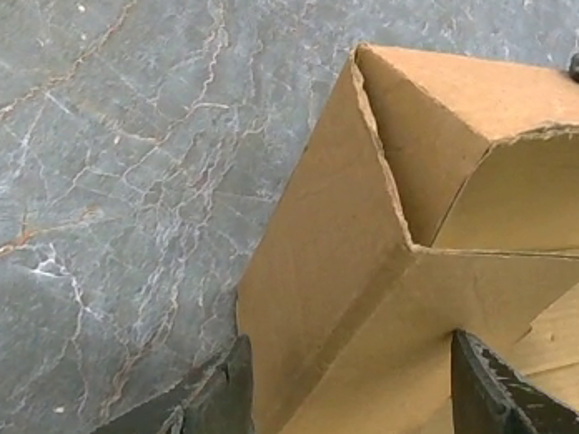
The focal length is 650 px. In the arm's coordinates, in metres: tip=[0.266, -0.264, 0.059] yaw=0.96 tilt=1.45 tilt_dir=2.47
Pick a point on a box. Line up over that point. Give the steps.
Box: at (461, 190)
Going straight down, the gripper lands at: (349, 352)
Error right in the picture ≈ -0.004 m
Error up in the picture ≈ 0.008 m
Picture right, in the arm's axes = (cos(yaw), sin(yaw)) = (cos(0.96), sin(0.96)) = (0.574, 0.819)
Picture up, in the arm's axes = (-sin(yaw), cos(yaw)) = (-0.819, 0.574)
Move = error right * picture right + error up * picture up = -0.004 * (0.574, 0.819) + 0.008 * (-0.819, 0.574) = (-0.009, 0.001) m
Goal = tip + move = (0.266, -0.264) + (-0.009, 0.001) = (0.257, -0.263) m
Length of the move = sqrt((-0.009)^2 + 0.001^2) = 0.009 m
Lined up before the move (within 0.02 m)? 0.009 < 0.02, so yes
